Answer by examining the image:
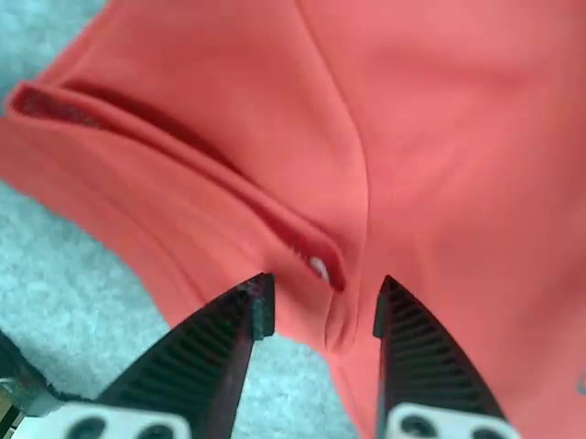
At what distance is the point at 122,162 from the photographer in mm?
119

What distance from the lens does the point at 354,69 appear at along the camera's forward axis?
106mm

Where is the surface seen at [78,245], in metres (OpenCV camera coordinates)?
(-0.085, 0.010, 0.158)

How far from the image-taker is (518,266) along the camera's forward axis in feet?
0.45

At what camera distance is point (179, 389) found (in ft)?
0.27

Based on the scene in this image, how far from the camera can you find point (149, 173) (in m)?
0.12

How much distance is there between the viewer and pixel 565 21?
0.09 metres

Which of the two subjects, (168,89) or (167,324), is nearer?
(168,89)

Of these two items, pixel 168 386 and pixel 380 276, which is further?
pixel 380 276

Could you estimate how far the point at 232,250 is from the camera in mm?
138

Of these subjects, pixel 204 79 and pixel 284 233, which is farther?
pixel 284 233

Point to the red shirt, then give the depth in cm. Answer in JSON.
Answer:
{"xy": [412, 137], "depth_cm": 11.6}

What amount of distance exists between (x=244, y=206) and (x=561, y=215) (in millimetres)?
95

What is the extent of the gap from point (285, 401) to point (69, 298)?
112 millimetres

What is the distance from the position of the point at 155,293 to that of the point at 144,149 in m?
0.07

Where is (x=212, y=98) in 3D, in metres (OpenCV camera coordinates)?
(-0.024, -0.032, 0.110)

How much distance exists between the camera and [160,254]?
14.6 cm

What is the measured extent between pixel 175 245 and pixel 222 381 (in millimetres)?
65
